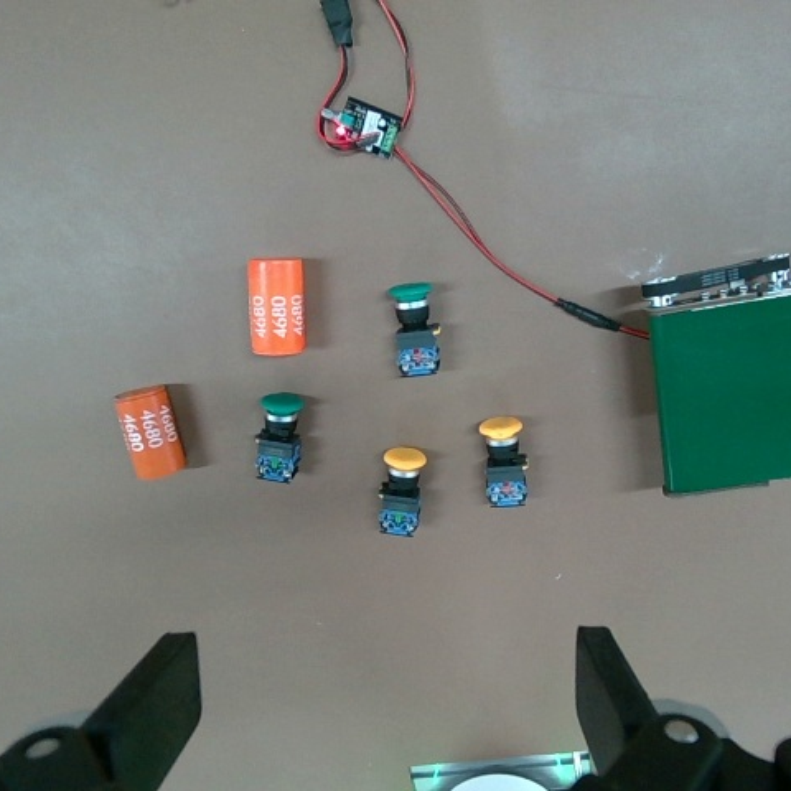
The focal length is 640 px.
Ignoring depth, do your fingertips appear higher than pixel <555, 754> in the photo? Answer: Yes
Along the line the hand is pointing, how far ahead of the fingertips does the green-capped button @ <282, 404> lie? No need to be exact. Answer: About 42 centimeters
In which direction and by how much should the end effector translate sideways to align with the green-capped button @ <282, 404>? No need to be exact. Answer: Left 13 centimeters
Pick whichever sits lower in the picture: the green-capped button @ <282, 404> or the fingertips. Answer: The fingertips
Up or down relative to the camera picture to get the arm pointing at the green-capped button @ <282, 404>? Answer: Up
